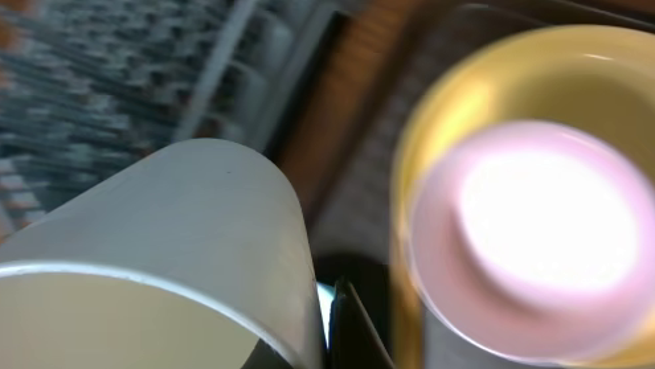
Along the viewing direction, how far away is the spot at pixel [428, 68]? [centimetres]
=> 30.4 centimetres
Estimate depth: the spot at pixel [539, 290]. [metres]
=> 0.254 metres
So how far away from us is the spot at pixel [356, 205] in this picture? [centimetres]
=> 32.1 centimetres
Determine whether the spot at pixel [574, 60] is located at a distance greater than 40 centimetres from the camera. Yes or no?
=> no
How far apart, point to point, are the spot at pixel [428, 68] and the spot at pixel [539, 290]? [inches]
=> 6.3 inches
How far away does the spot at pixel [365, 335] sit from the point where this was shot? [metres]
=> 0.070 metres
